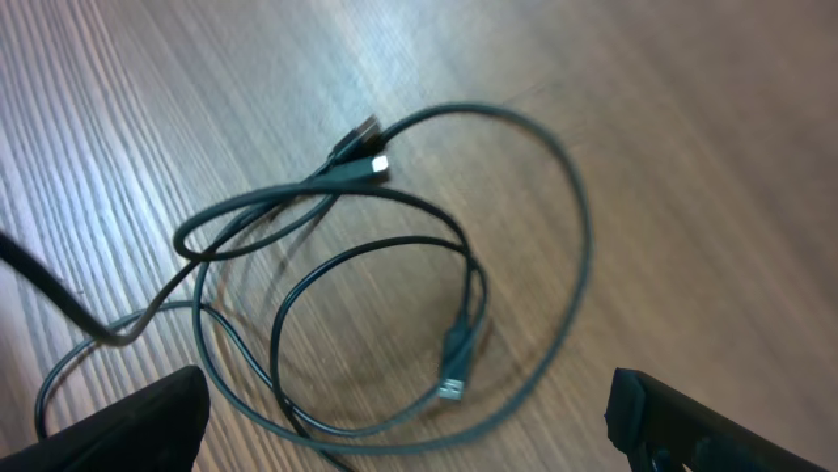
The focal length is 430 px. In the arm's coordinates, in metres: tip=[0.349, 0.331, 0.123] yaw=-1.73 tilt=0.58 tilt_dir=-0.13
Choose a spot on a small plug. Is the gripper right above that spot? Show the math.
Small plug: pixel (455, 367)
Going straight down, the gripper lands at: (420, 338)
Offset right in the image ≈ 0.018 m
Offset up in the image ≈ -0.014 m
Image right, in the arm's axes = (cos(yaw), sin(yaw)) = (cos(-1.73), sin(-1.73)) = (-0.159, -0.987)
Image up, in the arm's axes = (-sin(yaw), cos(yaw)) = (0.987, -0.159)
Move = offset right * image right + offset up * image up = 0.018 * (-0.159, -0.987) + (-0.014) * (0.987, -0.159) = (-0.017, -0.016) m
New position = tip + move = (0.349, 0.331) + (-0.017, -0.016) = (0.332, 0.315) m
Distance to move = sqrt((-0.017)^2 + (-0.016)^2) = 0.023 m
Lined up (within 0.02 m)? 0.023 >= 0.02, so no
